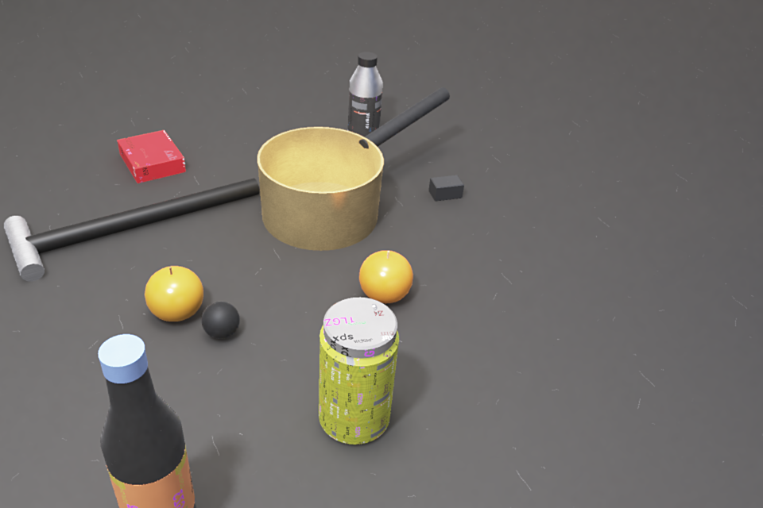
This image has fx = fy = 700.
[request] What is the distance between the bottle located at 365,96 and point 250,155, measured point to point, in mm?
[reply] approx. 206 mm
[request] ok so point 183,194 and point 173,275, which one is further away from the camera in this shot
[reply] point 183,194
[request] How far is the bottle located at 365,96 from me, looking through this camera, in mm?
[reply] approx. 1117 mm
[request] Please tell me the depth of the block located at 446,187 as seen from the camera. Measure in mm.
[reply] approx. 1045 mm
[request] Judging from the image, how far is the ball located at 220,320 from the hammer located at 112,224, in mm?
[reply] approx. 256 mm
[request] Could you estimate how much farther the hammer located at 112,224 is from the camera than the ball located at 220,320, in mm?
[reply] approx. 147 mm
